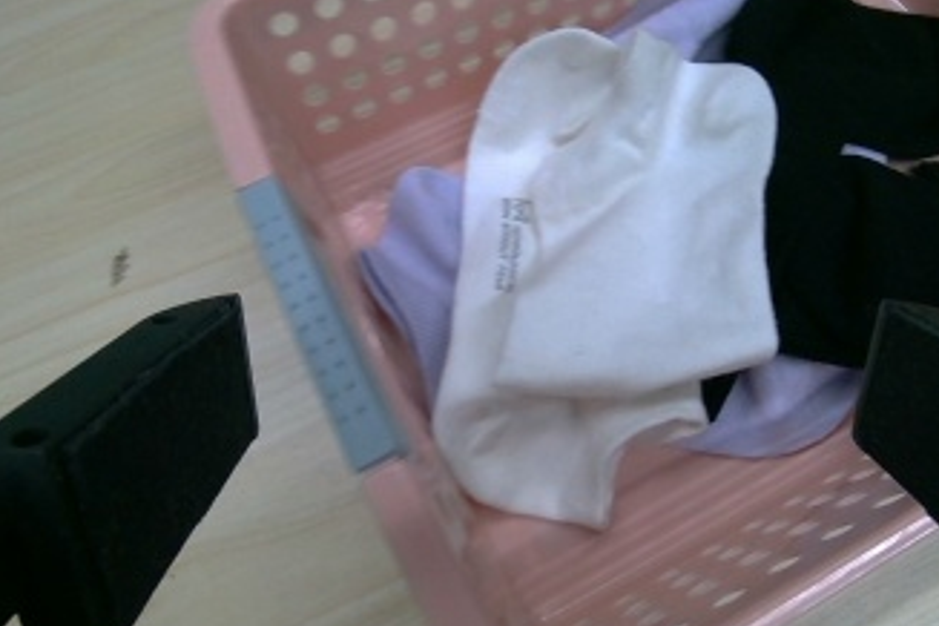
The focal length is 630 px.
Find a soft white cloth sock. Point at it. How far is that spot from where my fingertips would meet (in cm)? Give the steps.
Where the fingertips would meet: pixel (566, 330), depth ≈ 11.2 cm
Soft white cloth sock: pixel (644, 305), depth ≈ 19.4 cm
Ahead = object depth − fingertip depth = 19.4 − 11.2 = 8.2 cm
Right of the fingertips ≈ 3.2 cm
Down from the fingertips ≈ -0.6 cm
Straight-line distance = √(ahead² + right² + down²) = √(8.2² + 3.2² + (-0.6)²) = 8.8 cm
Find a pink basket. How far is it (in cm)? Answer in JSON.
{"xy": [348, 61], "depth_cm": 21.5}
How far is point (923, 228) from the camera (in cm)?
21.6
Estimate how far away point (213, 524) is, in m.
0.212
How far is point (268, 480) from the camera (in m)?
0.216
